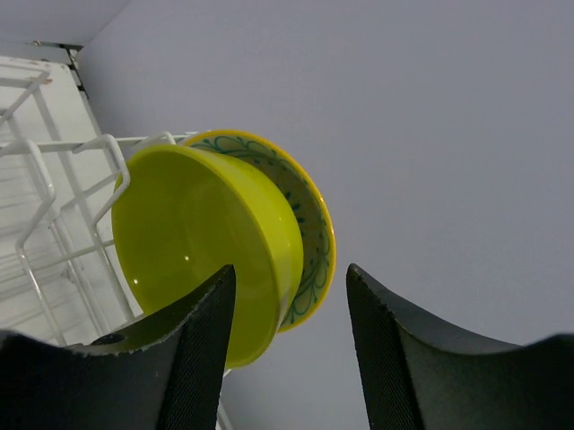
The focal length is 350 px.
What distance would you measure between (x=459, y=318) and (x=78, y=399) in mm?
380

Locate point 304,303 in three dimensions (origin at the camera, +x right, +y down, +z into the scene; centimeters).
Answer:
(0.6, 4.6, 19.7)

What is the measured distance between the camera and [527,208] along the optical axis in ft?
1.02

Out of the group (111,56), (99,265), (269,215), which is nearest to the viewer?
(269,215)

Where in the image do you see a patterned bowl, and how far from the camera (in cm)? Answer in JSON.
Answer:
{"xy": [316, 235], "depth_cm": 18.8}

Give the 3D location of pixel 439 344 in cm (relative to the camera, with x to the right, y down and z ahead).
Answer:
(2.5, 2.1, 6.1)

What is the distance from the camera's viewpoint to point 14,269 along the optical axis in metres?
0.34

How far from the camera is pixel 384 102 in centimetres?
34.6

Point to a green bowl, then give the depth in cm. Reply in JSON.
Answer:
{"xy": [193, 237], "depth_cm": 21.3}

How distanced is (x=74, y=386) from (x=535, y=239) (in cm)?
36.3

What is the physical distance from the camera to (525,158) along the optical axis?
0.995 feet

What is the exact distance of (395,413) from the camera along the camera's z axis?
0.08 metres

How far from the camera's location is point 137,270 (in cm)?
20.6

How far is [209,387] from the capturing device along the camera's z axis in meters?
0.10

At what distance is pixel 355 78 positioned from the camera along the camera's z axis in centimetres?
35.2

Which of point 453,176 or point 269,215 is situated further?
point 453,176

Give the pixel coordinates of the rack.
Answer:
[54, 179]

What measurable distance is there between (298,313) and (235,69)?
31.5cm

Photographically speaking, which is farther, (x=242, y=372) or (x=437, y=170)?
(x=242, y=372)

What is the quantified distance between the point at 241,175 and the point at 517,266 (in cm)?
29.2
